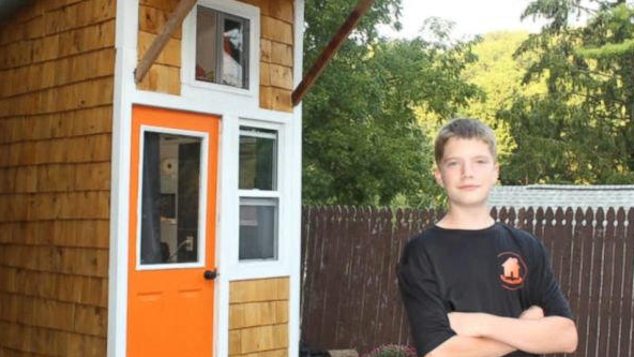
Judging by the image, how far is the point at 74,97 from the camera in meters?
5.95

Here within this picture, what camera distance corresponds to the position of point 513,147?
2435cm

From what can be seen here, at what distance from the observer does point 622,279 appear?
22.6 ft

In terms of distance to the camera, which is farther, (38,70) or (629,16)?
(629,16)

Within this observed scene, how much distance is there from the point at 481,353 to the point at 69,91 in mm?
4641

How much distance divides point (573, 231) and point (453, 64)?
10.3 m

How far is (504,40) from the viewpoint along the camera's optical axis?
1136 inches

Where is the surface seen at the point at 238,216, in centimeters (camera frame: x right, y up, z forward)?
(-63, -30, 642)

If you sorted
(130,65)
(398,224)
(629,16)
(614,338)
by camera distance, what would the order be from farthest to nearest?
1. (629,16)
2. (398,224)
3. (614,338)
4. (130,65)

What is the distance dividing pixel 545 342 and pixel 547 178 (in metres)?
21.7

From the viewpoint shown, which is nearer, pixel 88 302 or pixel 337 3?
pixel 88 302

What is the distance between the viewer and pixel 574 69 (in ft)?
78.7

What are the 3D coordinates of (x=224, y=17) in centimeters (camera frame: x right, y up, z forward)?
(-74, 127, 639)

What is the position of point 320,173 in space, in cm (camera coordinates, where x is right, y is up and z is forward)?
(6, 9, 1420)

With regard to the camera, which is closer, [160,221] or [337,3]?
[160,221]

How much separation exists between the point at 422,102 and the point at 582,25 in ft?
35.2

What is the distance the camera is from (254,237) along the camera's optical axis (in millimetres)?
6639

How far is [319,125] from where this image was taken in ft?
49.6

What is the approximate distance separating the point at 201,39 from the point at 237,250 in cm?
167

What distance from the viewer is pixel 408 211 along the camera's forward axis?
8224 mm

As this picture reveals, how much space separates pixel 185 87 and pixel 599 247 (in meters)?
3.79

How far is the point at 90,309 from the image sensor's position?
5.69 metres

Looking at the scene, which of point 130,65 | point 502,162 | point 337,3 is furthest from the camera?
point 502,162
